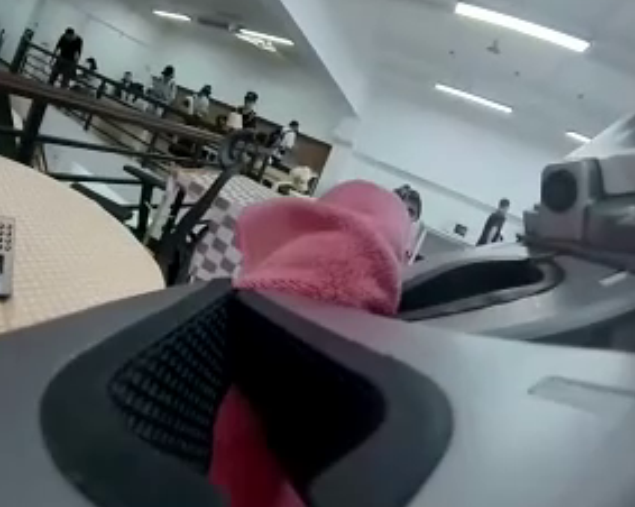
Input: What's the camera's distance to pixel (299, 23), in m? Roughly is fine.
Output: 2.6
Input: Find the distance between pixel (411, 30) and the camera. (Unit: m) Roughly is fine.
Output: 4.7
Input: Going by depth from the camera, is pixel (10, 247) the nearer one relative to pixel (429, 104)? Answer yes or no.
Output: yes
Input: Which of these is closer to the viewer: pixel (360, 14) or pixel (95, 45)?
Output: pixel (360, 14)
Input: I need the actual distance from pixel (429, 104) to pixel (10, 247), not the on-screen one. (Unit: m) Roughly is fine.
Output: 7.1
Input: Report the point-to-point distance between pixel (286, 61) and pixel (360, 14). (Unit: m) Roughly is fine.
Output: 2.3
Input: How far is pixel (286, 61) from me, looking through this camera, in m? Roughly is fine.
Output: 6.0
